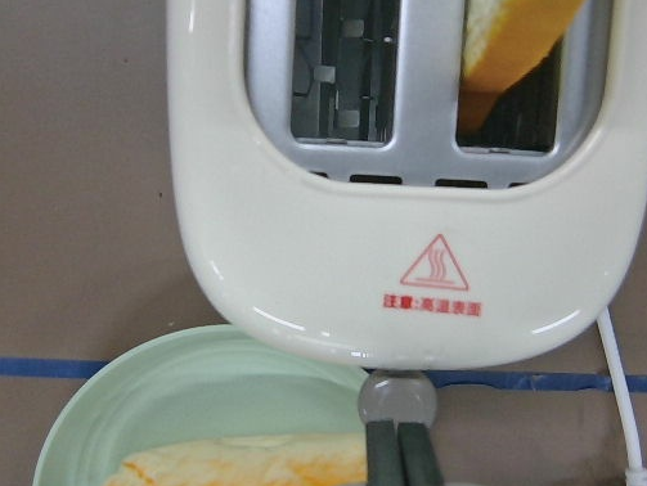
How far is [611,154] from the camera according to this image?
14.7cm

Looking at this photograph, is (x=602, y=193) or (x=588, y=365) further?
(x=588, y=365)

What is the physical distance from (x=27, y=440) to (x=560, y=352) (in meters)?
0.285

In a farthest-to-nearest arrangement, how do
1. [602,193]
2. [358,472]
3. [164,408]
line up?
[164,408] → [358,472] → [602,193]

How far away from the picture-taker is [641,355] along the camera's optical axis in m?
0.317

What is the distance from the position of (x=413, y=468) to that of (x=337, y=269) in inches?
1.96

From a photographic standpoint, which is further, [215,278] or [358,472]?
[358,472]

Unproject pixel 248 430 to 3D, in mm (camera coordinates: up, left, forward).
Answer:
(-98, 39, 314)

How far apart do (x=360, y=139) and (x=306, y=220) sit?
3.8 centimetres

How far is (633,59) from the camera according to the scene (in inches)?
5.69

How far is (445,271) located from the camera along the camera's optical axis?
5.88 inches

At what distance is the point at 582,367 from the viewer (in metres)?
0.317

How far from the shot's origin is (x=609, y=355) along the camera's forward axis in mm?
313

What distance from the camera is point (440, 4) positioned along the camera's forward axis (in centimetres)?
14.7

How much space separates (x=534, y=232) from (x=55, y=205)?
24.3cm

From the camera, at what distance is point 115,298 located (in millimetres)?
310

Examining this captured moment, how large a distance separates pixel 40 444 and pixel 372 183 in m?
0.261

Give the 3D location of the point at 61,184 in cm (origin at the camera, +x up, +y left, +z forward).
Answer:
(2.9, 13.0, 30.3)

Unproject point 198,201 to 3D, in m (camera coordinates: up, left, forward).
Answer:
(0.010, 0.031, 0.149)

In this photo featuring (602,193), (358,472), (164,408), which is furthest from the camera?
(164,408)

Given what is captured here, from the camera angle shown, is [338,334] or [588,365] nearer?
[338,334]

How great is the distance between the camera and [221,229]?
150mm

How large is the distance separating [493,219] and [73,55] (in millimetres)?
236
